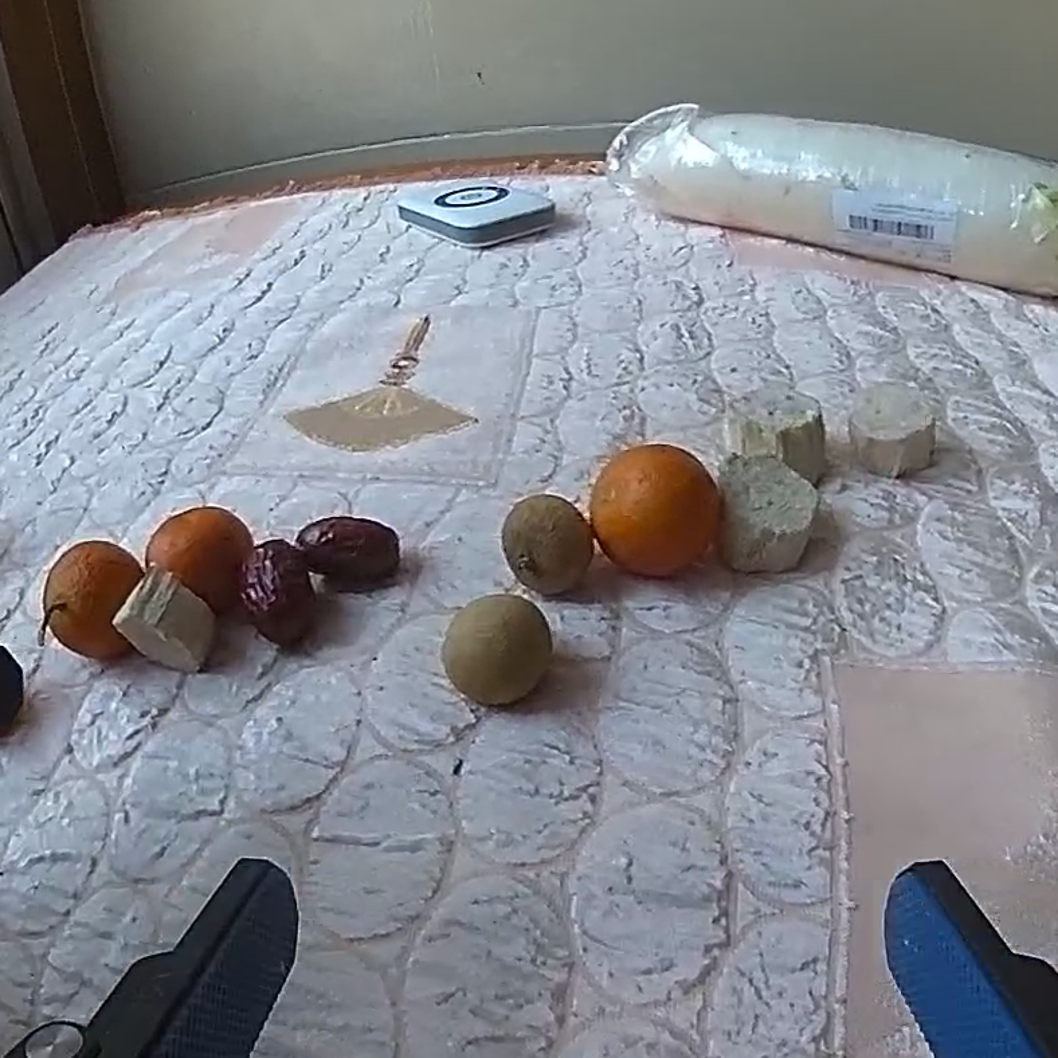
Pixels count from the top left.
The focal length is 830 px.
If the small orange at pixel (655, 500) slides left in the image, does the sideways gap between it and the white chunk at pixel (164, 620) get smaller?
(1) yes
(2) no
1
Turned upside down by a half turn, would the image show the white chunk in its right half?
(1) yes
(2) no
1
